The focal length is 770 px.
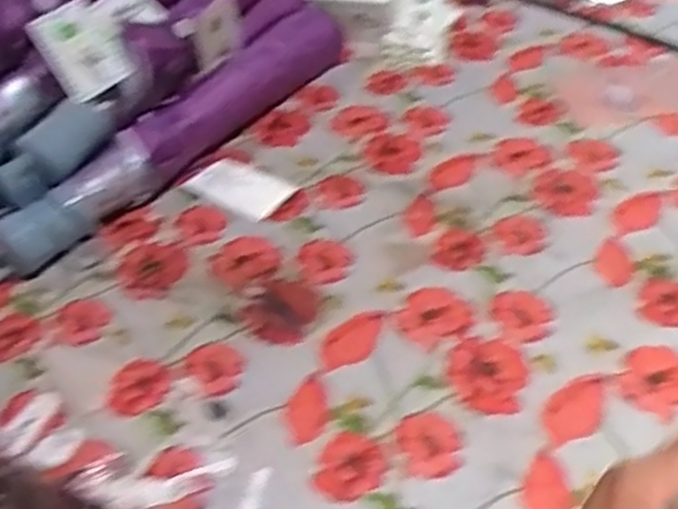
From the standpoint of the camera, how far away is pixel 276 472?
387 millimetres

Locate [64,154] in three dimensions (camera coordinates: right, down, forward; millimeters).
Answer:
(-176, -64, 511)

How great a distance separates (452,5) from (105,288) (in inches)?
16.39

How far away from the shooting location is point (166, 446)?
40.3cm

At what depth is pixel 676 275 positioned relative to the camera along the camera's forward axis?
467 mm

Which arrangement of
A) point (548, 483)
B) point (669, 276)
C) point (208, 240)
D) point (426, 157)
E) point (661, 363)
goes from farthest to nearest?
point (426, 157) > point (208, 240) > point (669, 276) > point (661, 363) > point (548, 483)

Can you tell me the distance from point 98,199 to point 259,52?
0.619 ft

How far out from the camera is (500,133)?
0.582 m

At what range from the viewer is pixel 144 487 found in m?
0.386

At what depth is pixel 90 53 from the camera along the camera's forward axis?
1.714 ft

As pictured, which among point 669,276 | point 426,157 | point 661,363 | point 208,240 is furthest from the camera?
point 426,157

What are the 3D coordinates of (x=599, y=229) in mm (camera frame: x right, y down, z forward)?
(172, -17, 505)

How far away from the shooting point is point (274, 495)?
0.378 m

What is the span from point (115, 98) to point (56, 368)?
188mm

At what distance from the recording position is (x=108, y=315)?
47.3cm

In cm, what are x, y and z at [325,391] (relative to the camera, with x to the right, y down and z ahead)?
(-0.7, 7.5, 42.4)

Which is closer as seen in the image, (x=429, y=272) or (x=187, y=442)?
(x=187, y=442)

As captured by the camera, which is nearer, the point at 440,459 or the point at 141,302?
the point at 440,459

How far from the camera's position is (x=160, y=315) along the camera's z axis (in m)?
0.469

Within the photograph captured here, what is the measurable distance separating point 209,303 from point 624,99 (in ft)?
1.187

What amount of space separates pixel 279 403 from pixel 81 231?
18.8 cm

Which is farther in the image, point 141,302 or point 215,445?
point 141,302

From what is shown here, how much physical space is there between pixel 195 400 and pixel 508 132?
314mm
